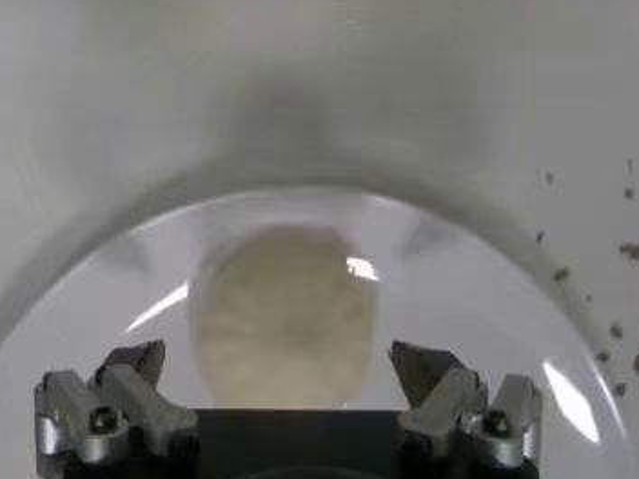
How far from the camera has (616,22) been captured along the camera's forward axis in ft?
1.084

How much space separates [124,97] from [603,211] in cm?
25.3

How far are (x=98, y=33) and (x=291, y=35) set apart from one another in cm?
9.7

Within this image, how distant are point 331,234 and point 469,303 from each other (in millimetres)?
75

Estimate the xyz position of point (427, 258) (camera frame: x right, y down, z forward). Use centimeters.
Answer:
(5.0, 0.9, 29.0)

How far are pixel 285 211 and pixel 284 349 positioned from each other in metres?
0.065

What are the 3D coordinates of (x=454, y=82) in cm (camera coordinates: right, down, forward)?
(6.9, -8.1, 31.3)

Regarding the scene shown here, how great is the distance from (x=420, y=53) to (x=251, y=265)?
0.141 metres

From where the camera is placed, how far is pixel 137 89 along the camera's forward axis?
0.285 meters

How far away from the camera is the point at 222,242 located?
0.895ft

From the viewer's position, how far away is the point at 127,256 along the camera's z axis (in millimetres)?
261

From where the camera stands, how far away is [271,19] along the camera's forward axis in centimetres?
29.8

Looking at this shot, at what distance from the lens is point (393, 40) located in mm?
308

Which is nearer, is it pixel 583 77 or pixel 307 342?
pixel 307 342

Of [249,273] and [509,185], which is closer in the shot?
[249,273]

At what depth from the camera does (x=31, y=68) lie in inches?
10.89

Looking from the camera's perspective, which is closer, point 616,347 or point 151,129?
point 151,129

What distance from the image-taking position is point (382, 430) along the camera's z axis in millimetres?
165

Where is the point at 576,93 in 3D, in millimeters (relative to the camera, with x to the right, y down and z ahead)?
(134, -77, 325)

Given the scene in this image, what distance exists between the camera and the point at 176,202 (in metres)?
0.287

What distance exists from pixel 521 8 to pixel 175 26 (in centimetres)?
18.2
